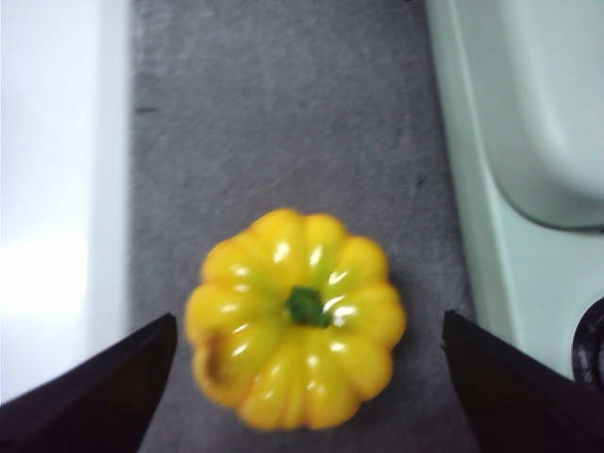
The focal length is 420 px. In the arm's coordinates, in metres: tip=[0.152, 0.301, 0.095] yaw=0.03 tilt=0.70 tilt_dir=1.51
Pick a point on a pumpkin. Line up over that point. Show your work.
Pumpkin: at (294, 316)
Where the gripper would land: (307, 332)
Gap right in the picture ≈ -0.005 m
Gap up in the picture ≈ 0.005 m
Picture right, in the arm's axes = (cos(yaw), sin(yaw)) = (cos(0.03), sin(0.03)) = (1.000, 0.030)
Picture up, in the arm's axes = (-sin(yaw), cos(yaw)) = (-0.030, 1.000)
Move = gap right * picture right + gap up * picture up = -0.005 * (1.000, 0.030) + 0.005 * (-0.030, 1.000) = (-0.005, 0.005) m
Goal = tip + move = (0.152, 0.301) + (-0.005, 0.005) = (0.147, 0.306) m
Length of the move = sqrt((-0.005)^2 + 0.005^2) = 0.007 m
Lined up already (within 0.02 m)? 0.007 < 0.02, so yes
